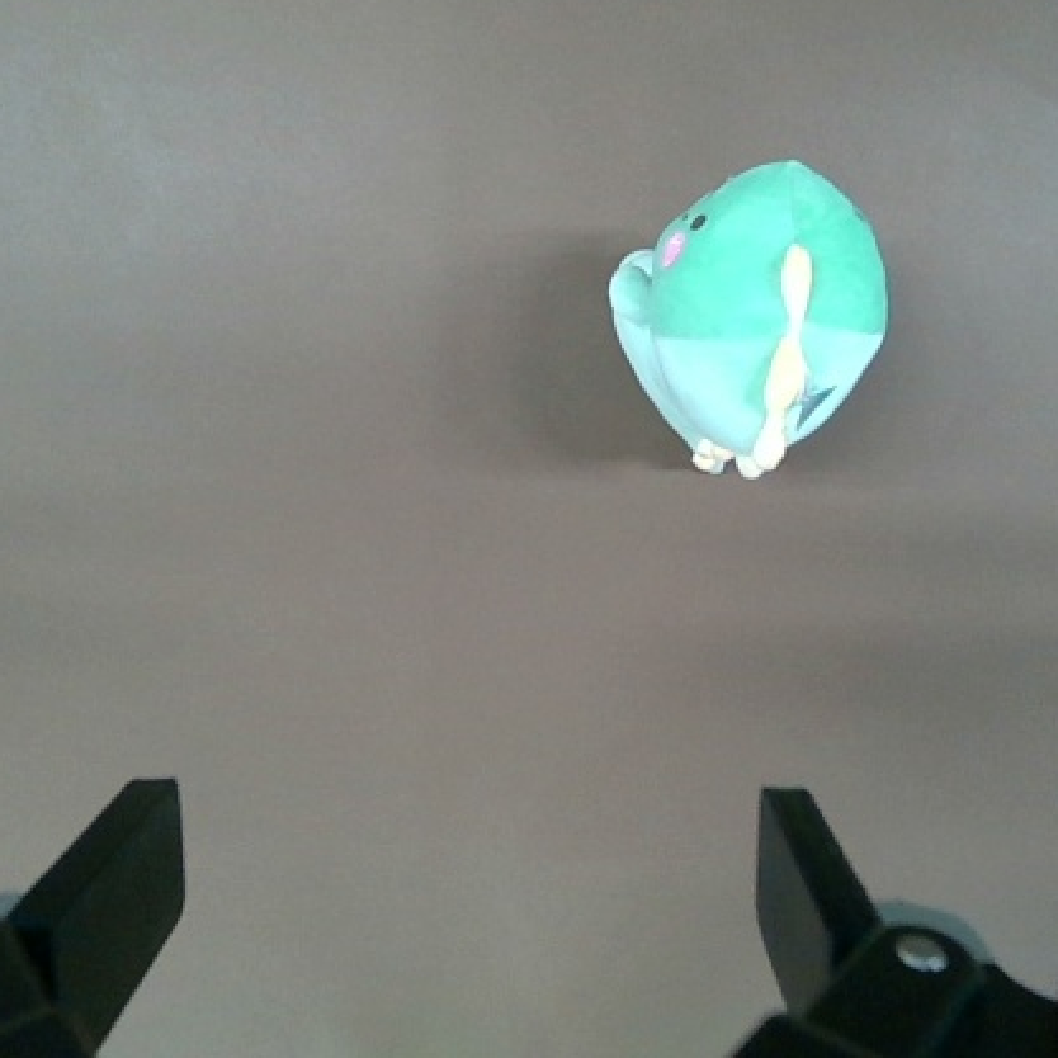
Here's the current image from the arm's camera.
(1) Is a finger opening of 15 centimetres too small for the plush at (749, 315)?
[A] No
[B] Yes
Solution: [A] No
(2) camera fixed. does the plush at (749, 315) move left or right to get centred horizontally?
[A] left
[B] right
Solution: [A] left
